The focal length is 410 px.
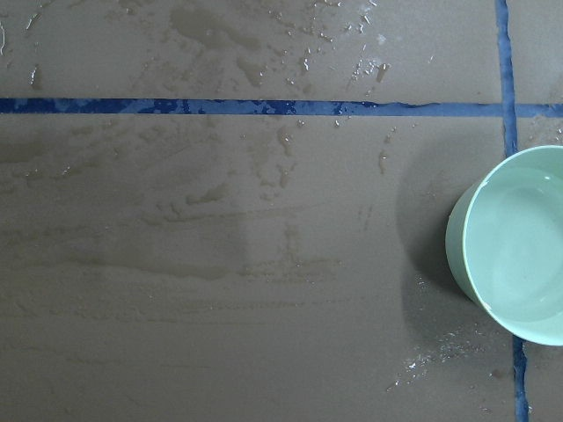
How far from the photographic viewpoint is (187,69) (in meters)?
0.276

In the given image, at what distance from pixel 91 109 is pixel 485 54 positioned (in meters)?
0.278

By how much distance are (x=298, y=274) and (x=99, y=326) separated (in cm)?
13.2

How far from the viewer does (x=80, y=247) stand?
0.864 feet

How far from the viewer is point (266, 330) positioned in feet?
0.890

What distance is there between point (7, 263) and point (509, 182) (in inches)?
13.26

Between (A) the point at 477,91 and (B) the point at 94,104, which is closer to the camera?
(B) the point at 94,104

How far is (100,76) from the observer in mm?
271

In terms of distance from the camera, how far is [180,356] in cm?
26.5

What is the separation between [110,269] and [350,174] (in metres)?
0.171

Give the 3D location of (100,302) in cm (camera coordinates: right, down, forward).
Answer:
(-11.6, 5.7, 26.3)

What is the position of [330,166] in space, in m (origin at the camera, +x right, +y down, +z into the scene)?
(0.033, -0.032, 0.281)

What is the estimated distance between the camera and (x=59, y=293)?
26.1cm

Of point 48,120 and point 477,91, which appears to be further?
point 477,91

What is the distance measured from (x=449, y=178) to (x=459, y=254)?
6.6 cm

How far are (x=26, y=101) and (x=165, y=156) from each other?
0.096 meters

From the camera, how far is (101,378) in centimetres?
26.0

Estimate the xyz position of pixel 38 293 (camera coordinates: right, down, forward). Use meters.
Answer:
(-0.155, 0.051, 0.259)

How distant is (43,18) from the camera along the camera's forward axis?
0.270m

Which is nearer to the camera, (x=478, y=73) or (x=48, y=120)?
(x=48, y=120)

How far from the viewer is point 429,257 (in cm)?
28.4
